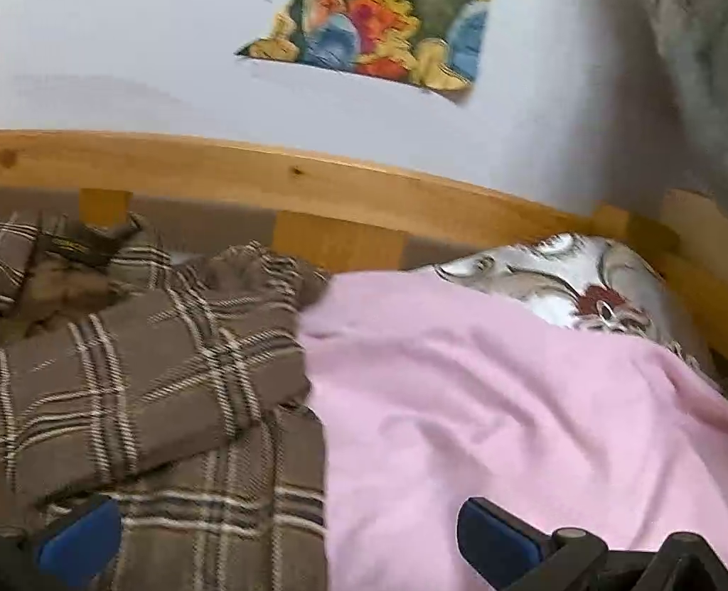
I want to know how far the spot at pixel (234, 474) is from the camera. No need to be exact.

Roughly 24 cm.

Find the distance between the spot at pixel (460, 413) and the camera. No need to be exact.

Roughly 28 cm.

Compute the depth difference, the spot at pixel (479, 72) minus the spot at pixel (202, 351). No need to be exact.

Roughly 24 cm.

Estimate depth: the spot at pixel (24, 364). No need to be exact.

Roughly 26 cm.

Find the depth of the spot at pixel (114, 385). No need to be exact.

Roughly 25 cm.

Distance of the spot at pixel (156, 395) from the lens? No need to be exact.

Roughly 24 cm.

